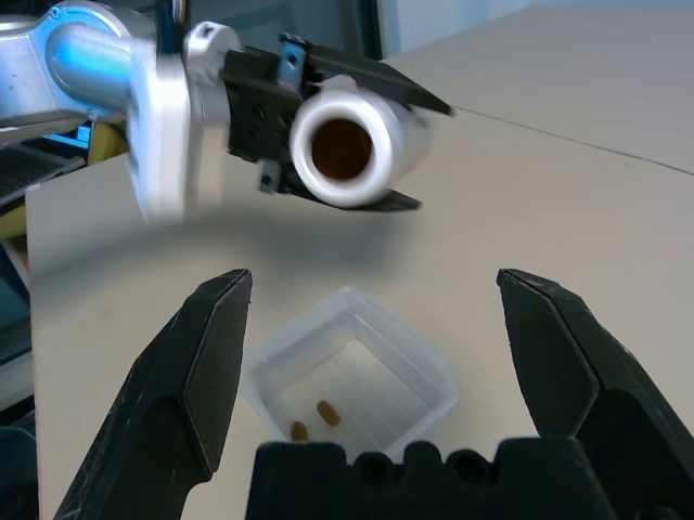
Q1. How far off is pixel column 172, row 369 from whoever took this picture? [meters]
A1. About 0.080 meters.

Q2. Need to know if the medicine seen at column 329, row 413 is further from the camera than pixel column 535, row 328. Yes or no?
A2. Yes.

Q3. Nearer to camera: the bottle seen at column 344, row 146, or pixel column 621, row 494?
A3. Pixel column 621, row 494.

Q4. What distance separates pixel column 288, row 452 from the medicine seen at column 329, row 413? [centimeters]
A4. About 23.4 centimeters.

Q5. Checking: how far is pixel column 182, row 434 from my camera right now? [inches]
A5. About 3.2 inches.

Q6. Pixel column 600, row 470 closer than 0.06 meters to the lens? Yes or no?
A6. No.

